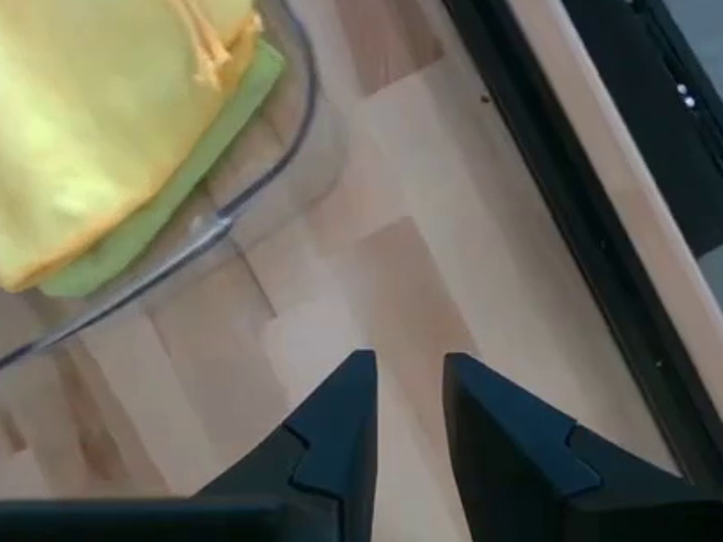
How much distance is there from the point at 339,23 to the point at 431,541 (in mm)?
234

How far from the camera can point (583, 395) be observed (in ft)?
0.80

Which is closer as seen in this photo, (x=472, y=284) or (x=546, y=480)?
(x=546, y=480)

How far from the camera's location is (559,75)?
228mm

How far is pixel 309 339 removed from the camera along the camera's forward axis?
0.26 meters

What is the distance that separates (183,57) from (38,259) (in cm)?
9.6

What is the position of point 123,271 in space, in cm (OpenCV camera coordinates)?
(-11.3, 0.0, 27.4)

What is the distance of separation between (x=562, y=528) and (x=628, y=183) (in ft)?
0.64

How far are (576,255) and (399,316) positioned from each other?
0.260ft

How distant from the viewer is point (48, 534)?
0.03 meters

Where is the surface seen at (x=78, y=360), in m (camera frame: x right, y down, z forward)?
(-0.137, 0.044, 0.279)

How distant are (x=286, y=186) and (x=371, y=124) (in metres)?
0.05

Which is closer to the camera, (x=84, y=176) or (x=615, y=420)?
(x=84, y=176)

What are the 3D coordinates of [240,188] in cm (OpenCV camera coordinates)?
(-5.5, -3.8, 26.5)

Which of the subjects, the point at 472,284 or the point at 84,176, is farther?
the point at 472,284

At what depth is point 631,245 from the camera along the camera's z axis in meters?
0.23

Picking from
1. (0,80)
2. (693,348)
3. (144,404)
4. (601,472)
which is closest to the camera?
(601,472)

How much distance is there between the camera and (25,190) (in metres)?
0.20

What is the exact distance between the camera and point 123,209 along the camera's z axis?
0.691 feet

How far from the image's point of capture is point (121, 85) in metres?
0.22

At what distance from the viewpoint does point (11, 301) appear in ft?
0.93

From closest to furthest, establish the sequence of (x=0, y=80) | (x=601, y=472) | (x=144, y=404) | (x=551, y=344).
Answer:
(x=601, y=472), (x=0, y=80), (x=551, y=344), (x=144, y=404)

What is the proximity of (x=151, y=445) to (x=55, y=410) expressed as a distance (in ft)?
0.17
